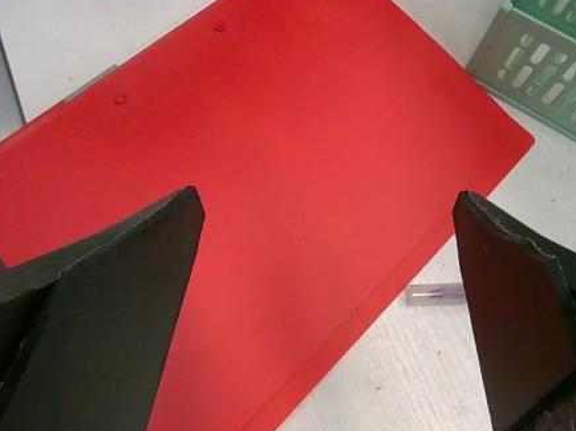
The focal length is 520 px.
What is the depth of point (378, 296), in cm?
32.9
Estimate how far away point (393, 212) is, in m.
0.350
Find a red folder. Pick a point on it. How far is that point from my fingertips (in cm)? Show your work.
Where the fingertips would meet: at (327, 203), depth ≈ 14.9 cm
Red folder: at (329, 134), depth ≈ 36.3 cm
Forward = object depth - fingertip depth = 36.3 - 14.9 = 21.4 cm
Right of the fingertips ≈ -0.7 cm
Down from the fingertips ≈ -2.4 cm
Straight-line distance = √(forward² + right² + down²) = √(21.4² + (-0.7)² + (-2.4)²) = 21.5 cm
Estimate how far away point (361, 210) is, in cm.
34.7
